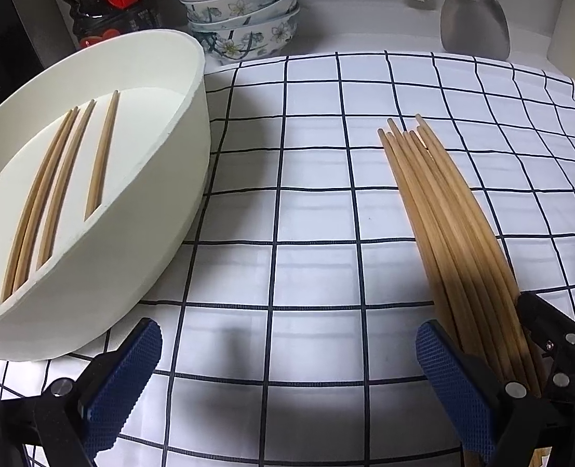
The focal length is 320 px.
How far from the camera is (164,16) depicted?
0.32m

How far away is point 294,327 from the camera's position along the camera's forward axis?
0.15 metres

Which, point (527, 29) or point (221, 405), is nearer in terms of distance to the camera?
point (221, 405)

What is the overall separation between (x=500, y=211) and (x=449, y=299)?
8.1 cm

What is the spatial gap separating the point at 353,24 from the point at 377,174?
264 mm

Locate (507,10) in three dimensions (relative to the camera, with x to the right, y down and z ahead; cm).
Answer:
(31.0, -31.5, 28.5)

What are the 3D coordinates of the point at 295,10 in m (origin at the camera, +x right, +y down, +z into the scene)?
(0.007, -0.223, 0.262)

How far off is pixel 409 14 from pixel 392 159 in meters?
0.27

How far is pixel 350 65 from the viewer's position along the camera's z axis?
0.838ft

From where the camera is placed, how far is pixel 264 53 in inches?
11.05

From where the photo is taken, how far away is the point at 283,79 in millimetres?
257

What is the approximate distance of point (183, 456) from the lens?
118 mm

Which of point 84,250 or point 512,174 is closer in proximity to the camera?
point 84,250

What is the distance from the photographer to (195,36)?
0.27 m

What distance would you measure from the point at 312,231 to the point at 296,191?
0.105 ft

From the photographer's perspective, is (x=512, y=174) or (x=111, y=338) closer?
(x=111, y=338)

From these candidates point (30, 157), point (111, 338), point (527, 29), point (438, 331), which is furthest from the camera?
point (527, 29)

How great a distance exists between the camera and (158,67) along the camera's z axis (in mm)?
234

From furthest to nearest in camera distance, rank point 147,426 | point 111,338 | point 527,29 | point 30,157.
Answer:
point 527,29 → point 30,157 → point 111,338 → point 147,426

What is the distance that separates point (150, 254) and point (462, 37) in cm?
35.3

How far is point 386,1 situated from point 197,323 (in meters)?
0.41

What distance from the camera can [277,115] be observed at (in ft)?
0.81

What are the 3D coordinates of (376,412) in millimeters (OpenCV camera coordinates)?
(41, 82, 126)
